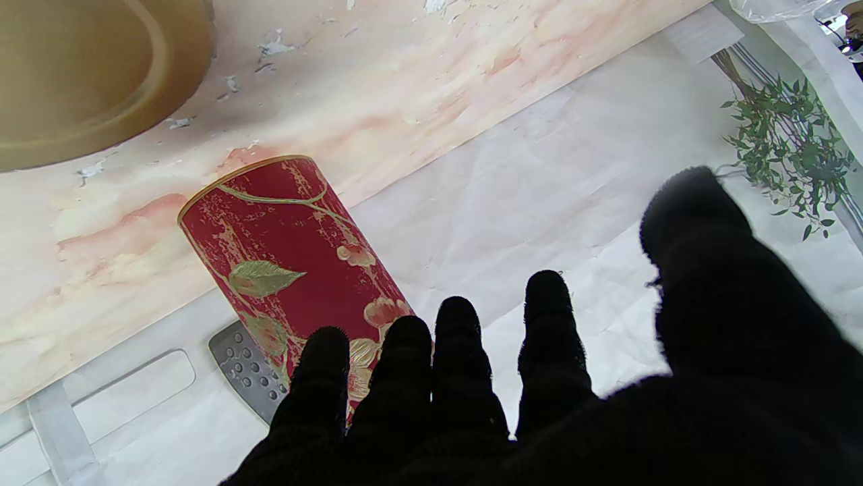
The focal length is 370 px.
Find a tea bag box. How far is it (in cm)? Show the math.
Position in the image: (290, 270)
Edges: (243, 323), (366, 241)
Span in pixels = √((366 - 243)² + (323 - 241)²) = 148 px
True span ≈ 9.5 cm
Distance = focal length · true span / span in pixels = 370 · 9.5 / 148 = 23.8 cm
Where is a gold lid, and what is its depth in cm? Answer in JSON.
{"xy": [88, 75], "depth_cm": 9.9}
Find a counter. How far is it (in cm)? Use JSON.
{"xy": [404, 101], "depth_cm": 27.8}
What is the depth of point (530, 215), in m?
0.57
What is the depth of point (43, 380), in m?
0.35
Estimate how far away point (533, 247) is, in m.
0.56
